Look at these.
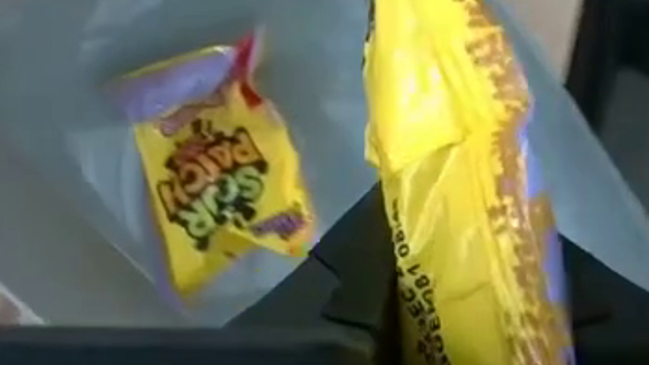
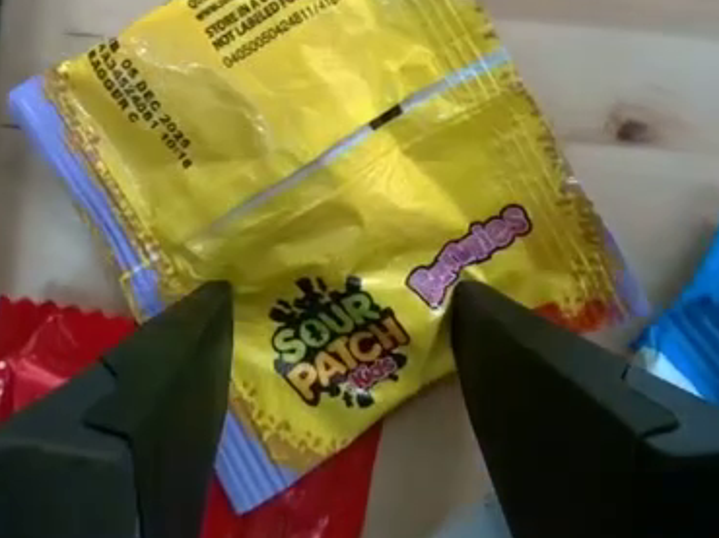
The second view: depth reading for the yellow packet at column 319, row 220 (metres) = 0.097
